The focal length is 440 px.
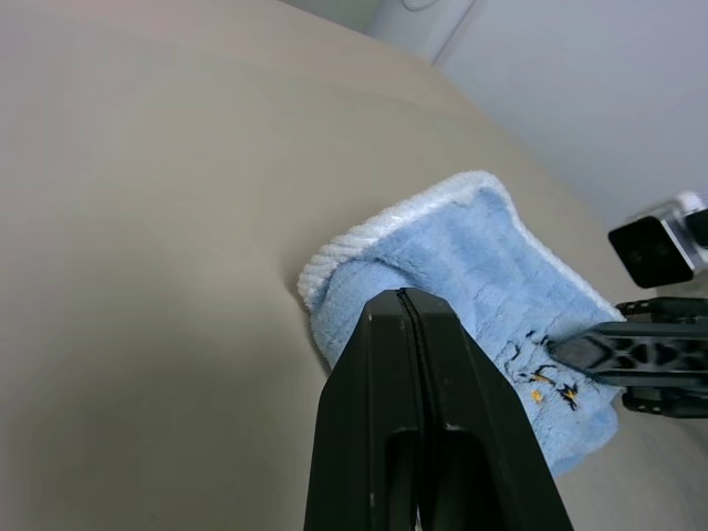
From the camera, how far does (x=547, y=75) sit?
808 mm

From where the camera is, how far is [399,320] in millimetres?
75

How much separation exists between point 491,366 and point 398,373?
1.5 centimetres

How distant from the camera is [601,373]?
7.91 inches

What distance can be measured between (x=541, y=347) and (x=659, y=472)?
0.172 meters

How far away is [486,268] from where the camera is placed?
20.3cm

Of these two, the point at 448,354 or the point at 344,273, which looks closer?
the point at 448,354

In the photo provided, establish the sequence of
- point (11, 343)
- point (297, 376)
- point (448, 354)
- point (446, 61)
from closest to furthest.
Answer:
1. point (448, 354)
2. point (11, 343)
3. point (297, 376)
4. point (446, 61)

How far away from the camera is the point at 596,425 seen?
0.206 meters

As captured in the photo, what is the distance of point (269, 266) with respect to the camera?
20.7 centimetres

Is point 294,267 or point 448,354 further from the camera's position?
point 294,267

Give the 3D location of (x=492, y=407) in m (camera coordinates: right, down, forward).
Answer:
(0.020, 0.020, 0.062)

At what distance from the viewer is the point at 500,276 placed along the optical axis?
0.207 m

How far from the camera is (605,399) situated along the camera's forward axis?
0.211 m

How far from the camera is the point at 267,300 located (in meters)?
0.193

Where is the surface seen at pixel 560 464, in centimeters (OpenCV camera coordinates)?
(9.5, 9.1, 20.0)

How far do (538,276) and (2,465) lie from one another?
0.698 feet

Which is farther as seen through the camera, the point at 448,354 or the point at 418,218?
the point at 418,218

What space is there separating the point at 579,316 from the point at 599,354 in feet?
0.075

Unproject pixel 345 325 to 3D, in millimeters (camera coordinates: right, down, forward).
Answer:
(-3, 22, 167)

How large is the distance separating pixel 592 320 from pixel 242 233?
0.582 feet

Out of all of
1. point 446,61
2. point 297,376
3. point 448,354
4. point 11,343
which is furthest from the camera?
point 446,61

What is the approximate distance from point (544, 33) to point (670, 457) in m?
0.763
